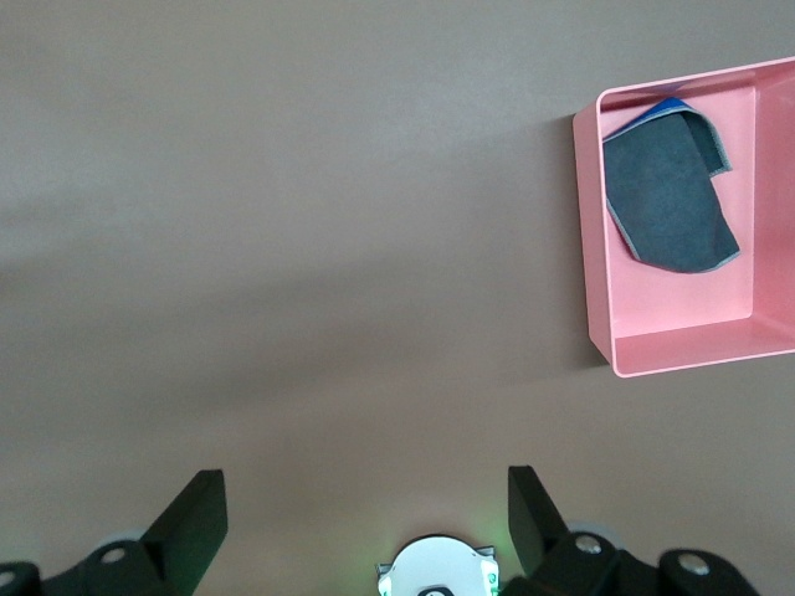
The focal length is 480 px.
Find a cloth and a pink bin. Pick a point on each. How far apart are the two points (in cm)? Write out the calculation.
Cloth: at (671, 185), depth ≈ 58.6 cm
Pink bin: at (595, 248), depth ≈ 57.0 cm
Gap in the image plane ≈ 12.9 cm
Depth gap = 58.6 - 57.0 = 1.6 cm
Total distance = sqrt(gap in the image plane^2 + depth gap^2) = sqrt(12.9^2 + 1.6^2) = 13.0 cm
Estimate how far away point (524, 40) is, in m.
0.567
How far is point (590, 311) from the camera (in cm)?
62.7
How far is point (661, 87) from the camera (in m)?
0.514
